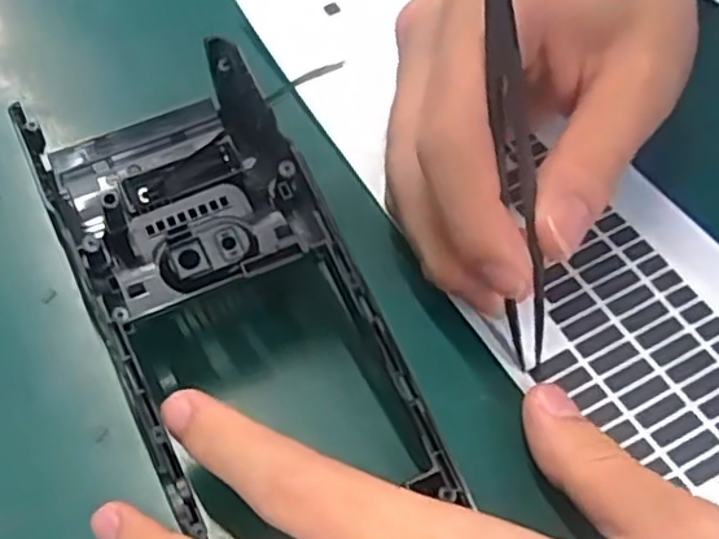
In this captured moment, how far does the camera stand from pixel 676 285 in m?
0.249

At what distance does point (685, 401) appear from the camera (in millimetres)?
227

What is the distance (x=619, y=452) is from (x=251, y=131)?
0.482ft

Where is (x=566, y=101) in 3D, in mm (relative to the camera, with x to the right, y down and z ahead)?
(58, -48, 237)

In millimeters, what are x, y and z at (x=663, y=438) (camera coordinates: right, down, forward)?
(83, 49, 220)

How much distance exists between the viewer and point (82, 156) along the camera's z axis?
0.257 meters

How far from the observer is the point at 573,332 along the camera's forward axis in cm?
23.8

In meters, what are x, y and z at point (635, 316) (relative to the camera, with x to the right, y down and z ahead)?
(0.082, 0.016, 0.242)

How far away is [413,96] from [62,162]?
123 mm

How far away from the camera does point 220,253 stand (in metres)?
0.205

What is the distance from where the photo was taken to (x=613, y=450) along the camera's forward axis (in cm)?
19.5

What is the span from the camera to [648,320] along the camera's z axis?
0.242 m

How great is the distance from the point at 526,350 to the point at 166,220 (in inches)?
4.53

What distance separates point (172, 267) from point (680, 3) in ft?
0.561

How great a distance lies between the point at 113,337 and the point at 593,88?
0.152 meters

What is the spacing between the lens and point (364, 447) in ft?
0.726

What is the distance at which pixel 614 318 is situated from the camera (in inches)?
9.52
